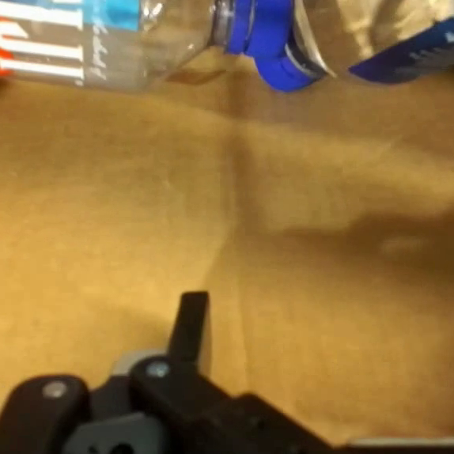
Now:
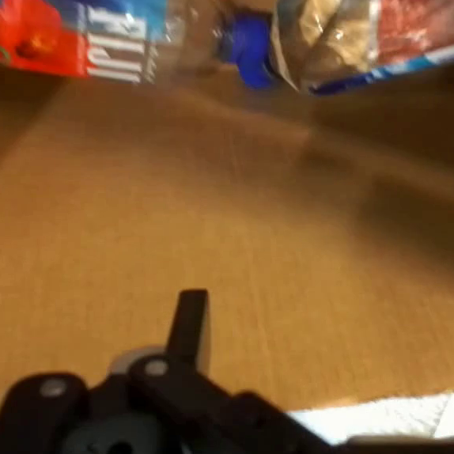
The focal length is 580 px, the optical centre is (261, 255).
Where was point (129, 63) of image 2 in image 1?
[63, 47]
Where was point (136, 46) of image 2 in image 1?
[69, 16]
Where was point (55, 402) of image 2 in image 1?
on the gripper
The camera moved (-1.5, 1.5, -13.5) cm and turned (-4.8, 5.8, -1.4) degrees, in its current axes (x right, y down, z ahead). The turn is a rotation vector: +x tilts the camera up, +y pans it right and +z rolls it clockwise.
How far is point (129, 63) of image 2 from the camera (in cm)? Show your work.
Match in image 1: (63, 47)
Lens distortion: small
Corrected for the turn = (63, 47) rotated by (4.8, -5.8, 1.4) degrees = (-8, -26)
Disparity in x = -8 - 129 = -137 px
Pixels from centre = -8 - 261 = -269 px
Depth = (focal length * move right - pixels from centre * move ahead) / disparity = (580 * (-1.5) - (-269) * (-13.5)) / (-137) = (-870 - 3631.5) / (-137) = -4501.5 / (-137) = 32.9 cm
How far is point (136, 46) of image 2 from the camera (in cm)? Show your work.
Match in image 1: (69, 16)
Lens distortion: small
Corrected for the turn = (69, 16) rotated by (4.8, -5.8, 1.4) degrees = (-1, -60)
Disparity in x = -1 - 136 = -137 px
Pixels from centre = -1 - 261 = -262 px
Depth = (focal length * move right - pixels from centre * move ahead) / disparity = (580 * (-1.5) - (-262) * (-13.5)) / (-137) = (-870 - 3537) / (-137) = -4407 / (-137) = 32.2 cm
